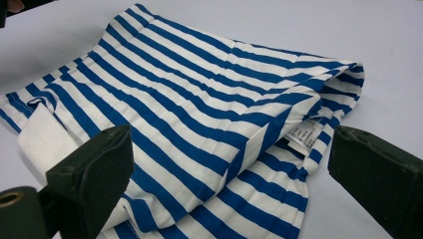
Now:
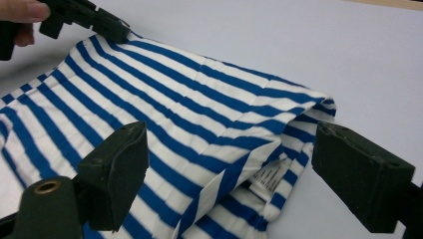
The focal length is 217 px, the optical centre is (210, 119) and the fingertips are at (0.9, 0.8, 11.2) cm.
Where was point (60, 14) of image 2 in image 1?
out of view
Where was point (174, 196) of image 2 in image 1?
[220, 148]
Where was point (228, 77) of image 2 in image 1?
[259, 56]
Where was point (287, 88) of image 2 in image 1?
[318, 59]
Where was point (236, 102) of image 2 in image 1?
[268, 75]
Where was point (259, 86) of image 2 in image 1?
[290, 61]
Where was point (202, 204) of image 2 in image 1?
[247, 155]
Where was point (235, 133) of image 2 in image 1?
[273, 96]
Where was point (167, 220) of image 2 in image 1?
[215, 169]
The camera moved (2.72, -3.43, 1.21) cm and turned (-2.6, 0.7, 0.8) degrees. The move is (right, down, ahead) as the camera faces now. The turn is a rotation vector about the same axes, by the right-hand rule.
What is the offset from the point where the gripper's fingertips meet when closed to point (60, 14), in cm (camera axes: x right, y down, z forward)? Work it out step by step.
In image 1: out of view, so can't triangulate
Depth by eye ≈ 22.5 cm
Right of the camera ≈ -15.7 cm
Down from the camera ≈ -11.1 cm
From the fingertips = (right, down, depth) - fingertips = (-15.7, -11.1, 22.5) - (0.9, 0.8, 11.2) = (-16.6, -11.9, 11.3) cm
Between the fingers? no
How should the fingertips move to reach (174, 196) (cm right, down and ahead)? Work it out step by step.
In image 1: (220, 148)
Lens distortion: small
With the camera's turn undone = (220, 148) rotated by (2.6, -0.7, -0.8) degrees = (218, 138)
Disparity in y = 138 - 196 = -58 px
Pixels from centre = 138 - 119 = 19 px
Depth = (focal length × move down - pixels from centre × move ahead) / disparity = (217 × (-3.43) - 19 × 1.21) / (-58) = (-744.31 - 22.99) / (-58) = -767.3 / (-58) = 13.2 cm
Right of the camera = (x - centre x) × depth / focal length = (174 - 210) × 13.2 / 217 = -2.2 cm
Down from the camera = (y - centre y) × depth / focal length = (196 - 119) × 13.2 / 217 = 4.7 cm
From the fingertips = (right, down, depth) - fingertips = (-2.2, 4.7, 13.2) - (0.9, 0.8, 11.2) = (-3.1, 3.9, 2.0) cm
Between the fingers? no
